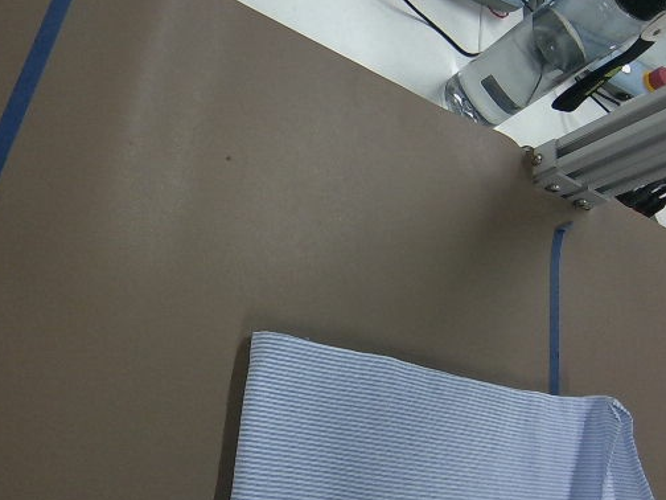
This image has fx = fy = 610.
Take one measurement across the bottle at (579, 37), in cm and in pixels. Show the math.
Real span ~ 6.5 cm
Endpoints: (551, 0), (596, 60)
Span in pixels = sqrt((596 - 551)**2 + (60 - 0)**2) = 75 px
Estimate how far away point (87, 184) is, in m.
0.330
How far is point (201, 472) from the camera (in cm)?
31.3
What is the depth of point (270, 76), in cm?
40.8
